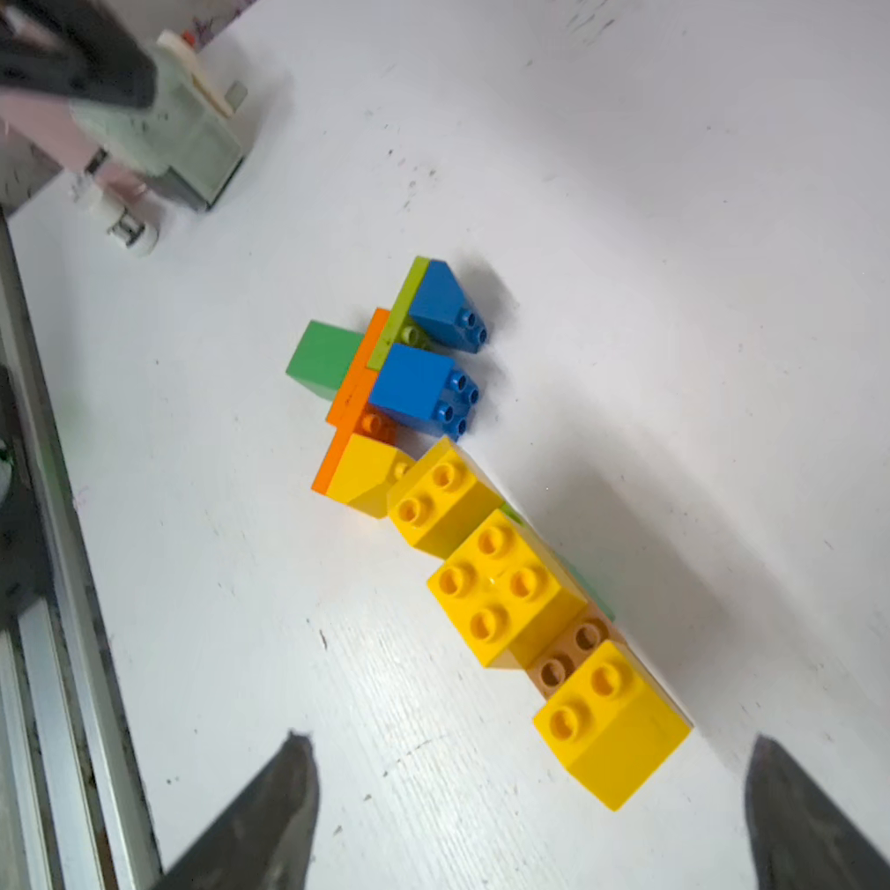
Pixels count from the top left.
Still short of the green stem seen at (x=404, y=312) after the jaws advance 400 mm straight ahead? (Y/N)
N
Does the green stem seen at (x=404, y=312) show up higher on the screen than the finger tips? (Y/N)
Y.
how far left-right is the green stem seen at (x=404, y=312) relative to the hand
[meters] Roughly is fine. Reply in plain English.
Measured left/right from the fingertips, the green stem seen at (x=404, y=312) sits 0.06 m left.
